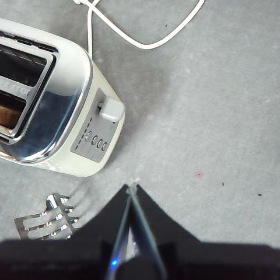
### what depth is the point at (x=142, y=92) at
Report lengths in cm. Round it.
The point at (x=142, y=92) has a depth from the camera of 46 centimetres.

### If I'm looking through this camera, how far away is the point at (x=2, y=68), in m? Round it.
The camera is separated from the point at (x=2, y=68) by 0.39 metres.

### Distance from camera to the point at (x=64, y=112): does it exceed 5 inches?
Yes

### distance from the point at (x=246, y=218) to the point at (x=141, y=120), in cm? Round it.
The 3D distance between the point at (x=246, y=218) and the point at (x=141, y=120) comes to 22 centimetres.

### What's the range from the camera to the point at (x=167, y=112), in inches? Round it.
The camera sees the point at (x=167, y=112) at a depth of 18 inches.

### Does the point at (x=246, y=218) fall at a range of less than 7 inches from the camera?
No

